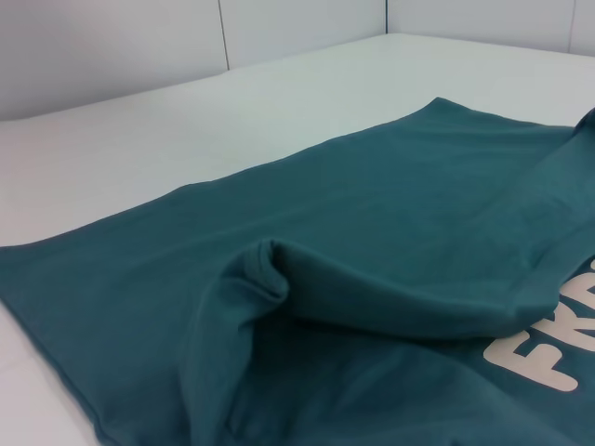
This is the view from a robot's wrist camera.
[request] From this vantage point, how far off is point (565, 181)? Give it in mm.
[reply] 483 millimeters
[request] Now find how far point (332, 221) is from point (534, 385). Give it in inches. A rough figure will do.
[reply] 8 inches
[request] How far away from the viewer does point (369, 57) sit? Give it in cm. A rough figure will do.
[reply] 100 centimeters
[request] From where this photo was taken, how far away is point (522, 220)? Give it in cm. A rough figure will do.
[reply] 43 centimeters
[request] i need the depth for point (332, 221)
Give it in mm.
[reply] 456 millimeters
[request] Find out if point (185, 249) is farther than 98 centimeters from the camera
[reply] No
